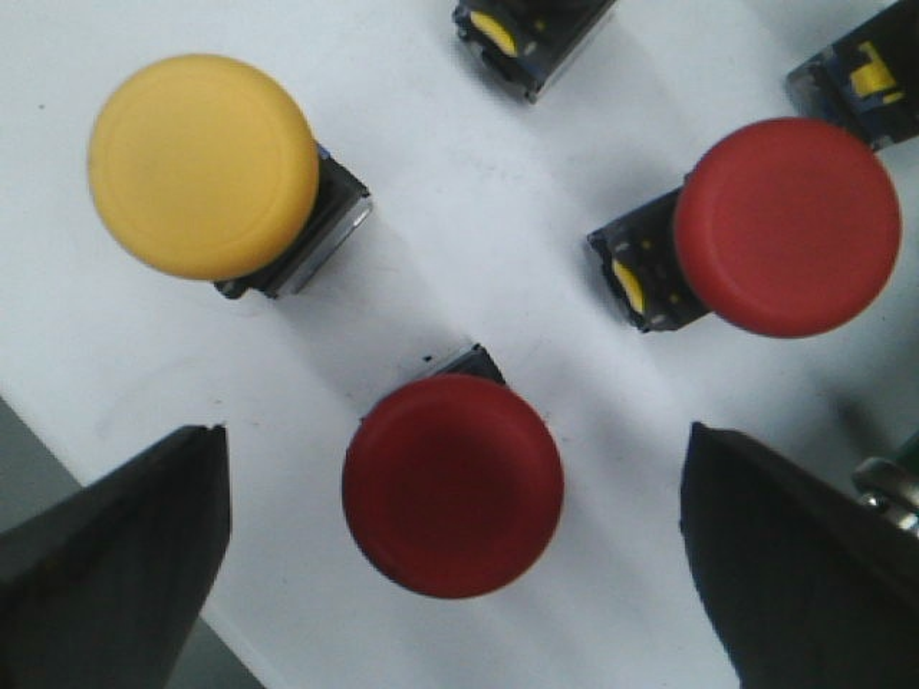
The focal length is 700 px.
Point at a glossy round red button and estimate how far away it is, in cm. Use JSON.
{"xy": [454, 484], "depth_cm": 12.0}
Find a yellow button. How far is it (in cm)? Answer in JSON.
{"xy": [206, 158], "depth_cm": 11.8}
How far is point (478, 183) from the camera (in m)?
0.194
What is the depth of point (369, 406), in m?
0.194
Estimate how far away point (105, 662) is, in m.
0.073
